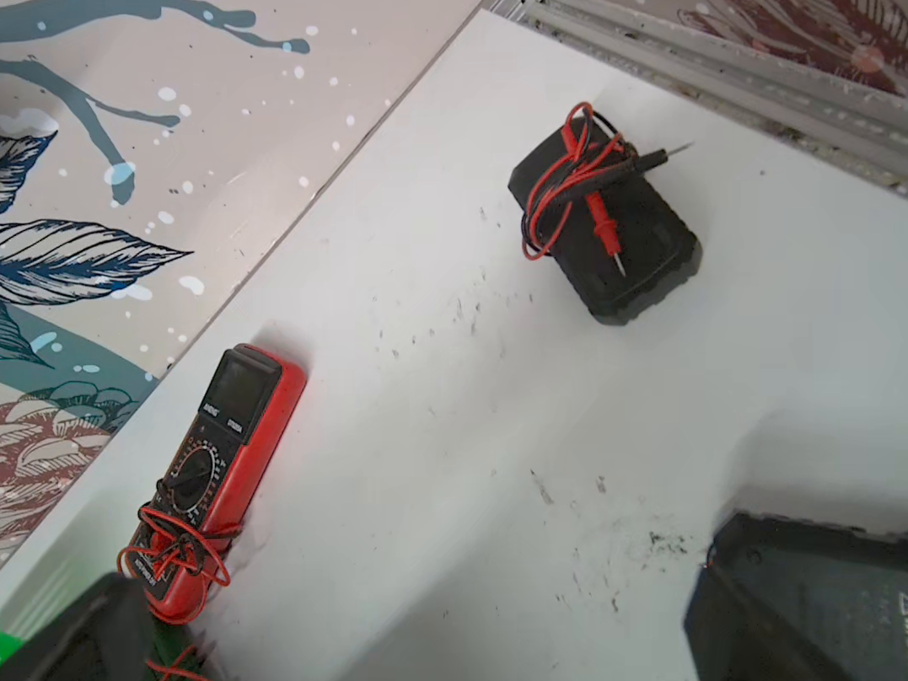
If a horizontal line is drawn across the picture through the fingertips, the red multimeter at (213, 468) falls above it.
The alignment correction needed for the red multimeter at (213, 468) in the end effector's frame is 15.6 cm left and 23.3 cm down.
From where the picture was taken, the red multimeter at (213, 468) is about 43.9 cm away.
